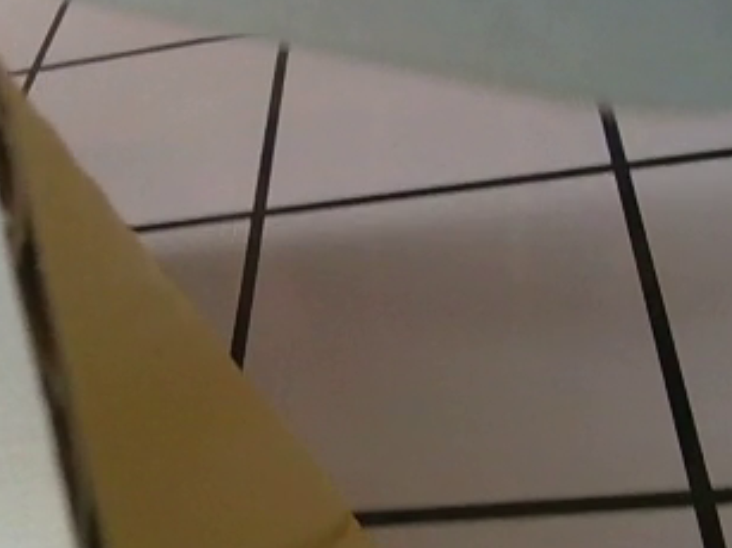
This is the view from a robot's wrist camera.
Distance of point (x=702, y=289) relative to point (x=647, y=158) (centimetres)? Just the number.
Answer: 4.9
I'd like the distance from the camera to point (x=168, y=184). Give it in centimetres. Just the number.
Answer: 28.8
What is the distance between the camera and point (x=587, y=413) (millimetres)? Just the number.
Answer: 203
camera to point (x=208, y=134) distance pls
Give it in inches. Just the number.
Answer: 11.9
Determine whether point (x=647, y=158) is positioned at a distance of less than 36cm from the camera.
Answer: Yes
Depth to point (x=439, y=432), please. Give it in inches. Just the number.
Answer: 8.1
